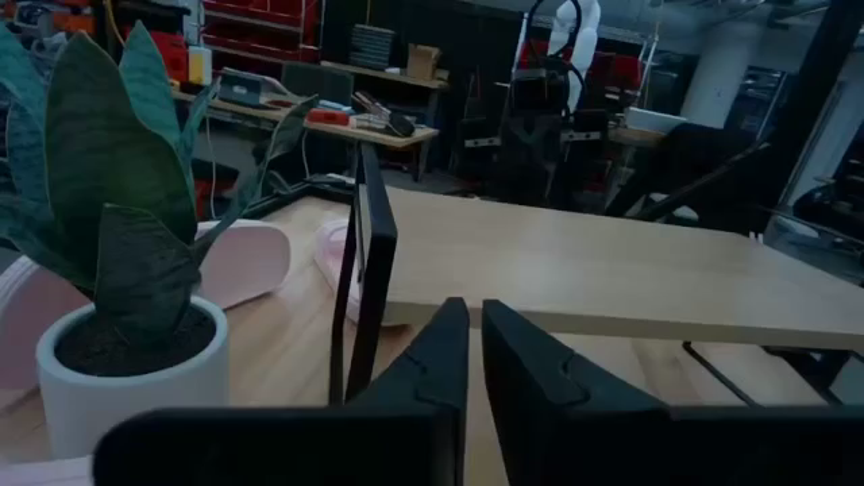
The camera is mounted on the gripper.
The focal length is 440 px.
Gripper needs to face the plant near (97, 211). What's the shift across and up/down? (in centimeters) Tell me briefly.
15.7 centimeters left and 0.6 centimeters up, then it's aligned.
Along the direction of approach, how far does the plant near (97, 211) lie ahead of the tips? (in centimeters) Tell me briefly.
8.5 centimeters ahead.
